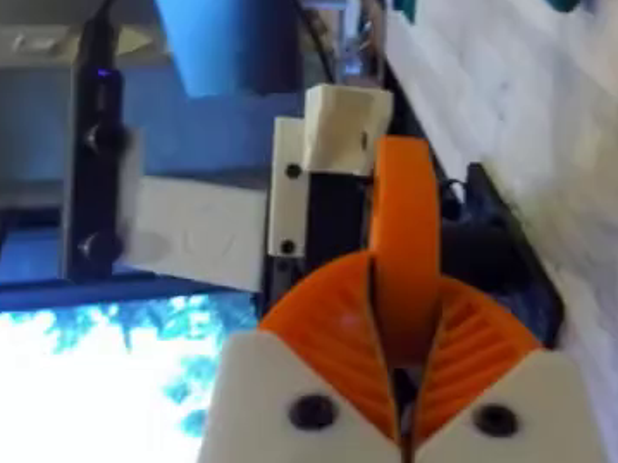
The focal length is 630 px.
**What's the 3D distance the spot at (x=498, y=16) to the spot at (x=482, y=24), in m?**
0.038 m.

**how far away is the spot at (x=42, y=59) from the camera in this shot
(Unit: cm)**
297.5 cm.

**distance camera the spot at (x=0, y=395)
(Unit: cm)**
324.7 cm.

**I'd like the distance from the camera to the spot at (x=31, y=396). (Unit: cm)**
325.0 cm.

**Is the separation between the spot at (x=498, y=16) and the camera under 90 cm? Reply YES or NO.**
YES.

